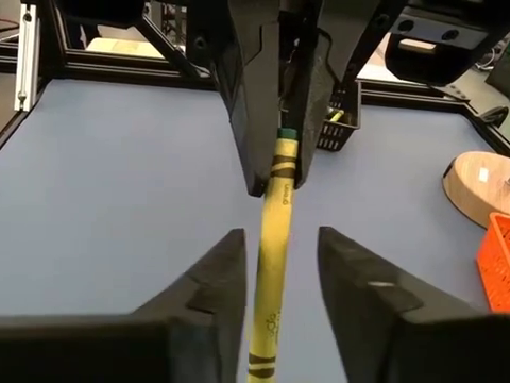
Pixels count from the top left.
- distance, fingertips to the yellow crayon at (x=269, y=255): 5 millimetres
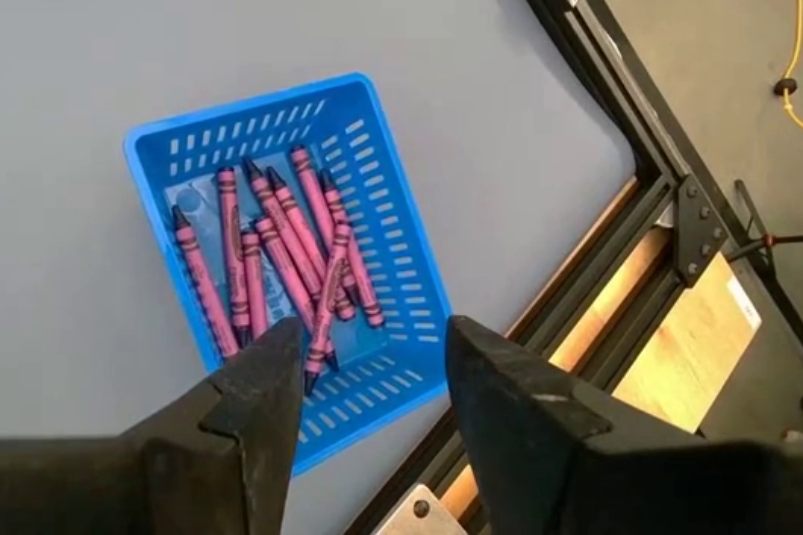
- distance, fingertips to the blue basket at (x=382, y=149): 144 millimetres
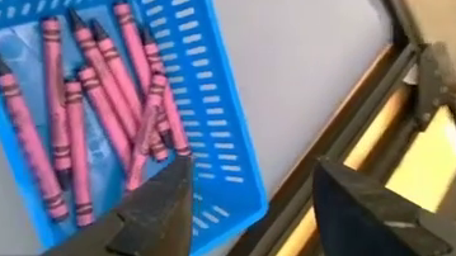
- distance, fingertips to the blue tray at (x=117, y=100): 142 millimetres
